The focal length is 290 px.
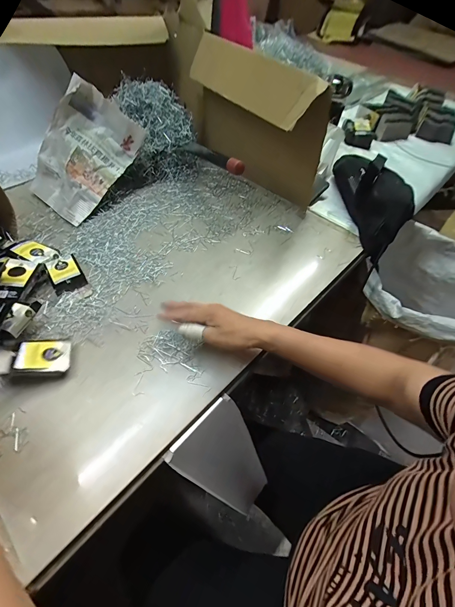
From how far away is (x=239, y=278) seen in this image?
1.813ft

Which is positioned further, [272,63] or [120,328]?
[272,63]

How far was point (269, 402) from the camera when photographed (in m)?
1.070

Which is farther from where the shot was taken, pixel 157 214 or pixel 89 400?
pixel 157 214

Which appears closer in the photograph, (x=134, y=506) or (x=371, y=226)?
(x=134, y=506)

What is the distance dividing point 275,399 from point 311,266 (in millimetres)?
653

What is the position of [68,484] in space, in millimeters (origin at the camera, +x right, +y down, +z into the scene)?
(-190, 217, 346)

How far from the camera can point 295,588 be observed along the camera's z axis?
14.61 inches

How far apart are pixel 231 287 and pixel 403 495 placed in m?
0.375

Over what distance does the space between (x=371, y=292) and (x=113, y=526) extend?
0.689 m

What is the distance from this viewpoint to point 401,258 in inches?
34.94

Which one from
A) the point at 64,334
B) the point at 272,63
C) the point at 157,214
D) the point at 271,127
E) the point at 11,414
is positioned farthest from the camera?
the point at 157,214

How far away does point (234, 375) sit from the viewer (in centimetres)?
43.8

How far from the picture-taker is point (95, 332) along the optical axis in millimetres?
468

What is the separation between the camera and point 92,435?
1.250 feet

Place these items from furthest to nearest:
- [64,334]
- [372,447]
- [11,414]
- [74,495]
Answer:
[372,447]
[64,334]
[11,414]
[74,495]

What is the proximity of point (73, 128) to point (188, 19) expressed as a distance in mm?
355

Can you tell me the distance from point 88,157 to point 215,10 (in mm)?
425

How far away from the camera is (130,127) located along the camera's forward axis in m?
0.630

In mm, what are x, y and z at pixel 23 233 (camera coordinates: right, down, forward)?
(-432, -147, 612)

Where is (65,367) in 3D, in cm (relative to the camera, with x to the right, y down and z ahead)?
(-23.8, 9.4, 42.6)

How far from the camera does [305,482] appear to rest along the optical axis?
580mm

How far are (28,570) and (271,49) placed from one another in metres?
1.455
